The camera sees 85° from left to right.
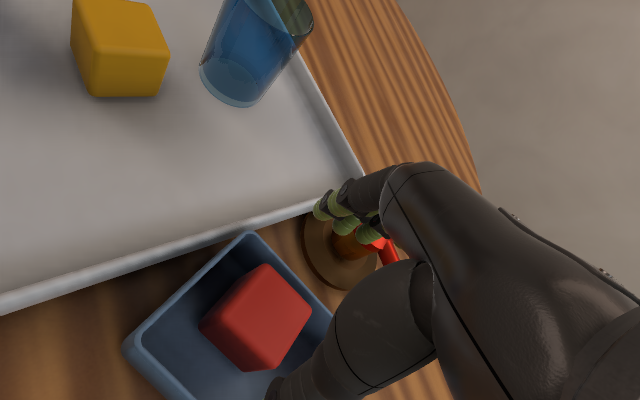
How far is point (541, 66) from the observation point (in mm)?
1605

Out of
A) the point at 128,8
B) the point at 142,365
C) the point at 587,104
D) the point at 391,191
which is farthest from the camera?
the point at 587,104

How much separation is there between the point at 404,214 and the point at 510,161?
1894 millimetres

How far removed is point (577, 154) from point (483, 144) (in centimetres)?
41.5

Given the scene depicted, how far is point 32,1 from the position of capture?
0.861 ft

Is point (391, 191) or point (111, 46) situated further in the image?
point (111, 46)

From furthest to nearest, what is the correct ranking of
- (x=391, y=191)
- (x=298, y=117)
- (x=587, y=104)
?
1. (x=587, y=104)
2. (x=298, y=117)
3. (x=391, y=191)

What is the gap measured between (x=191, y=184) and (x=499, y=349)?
0.808 feet

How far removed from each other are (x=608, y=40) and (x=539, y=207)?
0.741 m

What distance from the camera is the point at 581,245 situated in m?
1.584

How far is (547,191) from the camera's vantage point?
1.655m

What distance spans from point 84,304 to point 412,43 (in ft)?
2.186

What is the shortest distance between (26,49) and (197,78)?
12.0 centimetres

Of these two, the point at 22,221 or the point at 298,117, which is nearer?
the point at 22,221

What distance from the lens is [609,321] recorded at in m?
0.066

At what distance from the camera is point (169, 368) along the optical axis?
0.738ft

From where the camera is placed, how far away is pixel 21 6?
0.256 metres

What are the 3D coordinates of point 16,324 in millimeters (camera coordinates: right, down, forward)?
(-168, 69, 195)

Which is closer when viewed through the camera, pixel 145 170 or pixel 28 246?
pixel 28 246

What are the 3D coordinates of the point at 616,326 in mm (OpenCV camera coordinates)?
(52, 22, 62)

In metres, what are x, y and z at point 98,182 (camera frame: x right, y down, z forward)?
(-0.147, -0.012, 0.234)

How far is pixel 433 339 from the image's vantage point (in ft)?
0.291

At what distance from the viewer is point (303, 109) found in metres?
0.386
